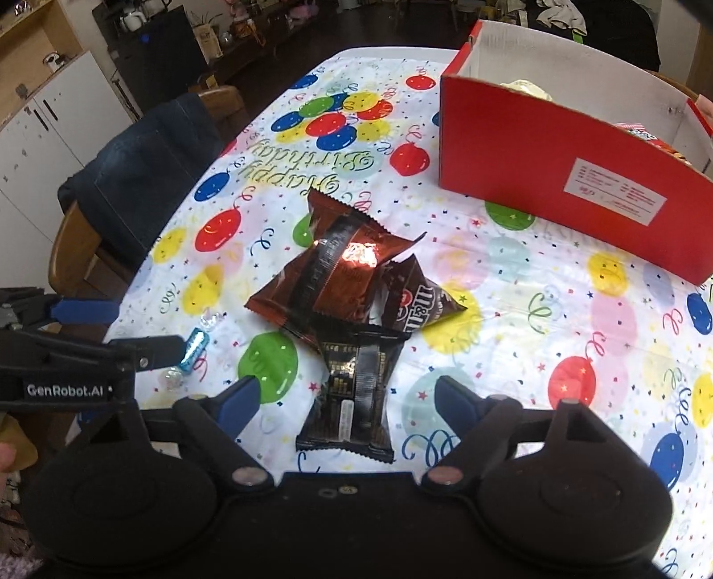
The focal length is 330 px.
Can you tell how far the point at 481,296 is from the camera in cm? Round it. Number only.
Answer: 21
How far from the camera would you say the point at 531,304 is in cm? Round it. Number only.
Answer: 20
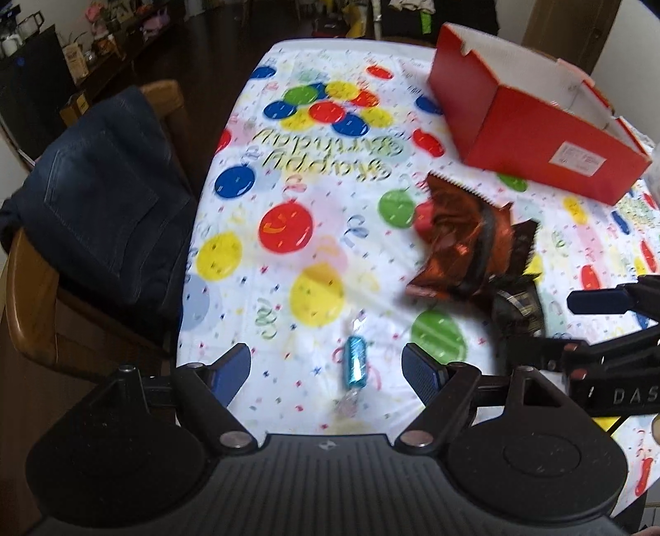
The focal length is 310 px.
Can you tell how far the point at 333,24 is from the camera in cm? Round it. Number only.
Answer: 209
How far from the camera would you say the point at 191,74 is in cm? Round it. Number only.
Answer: 179
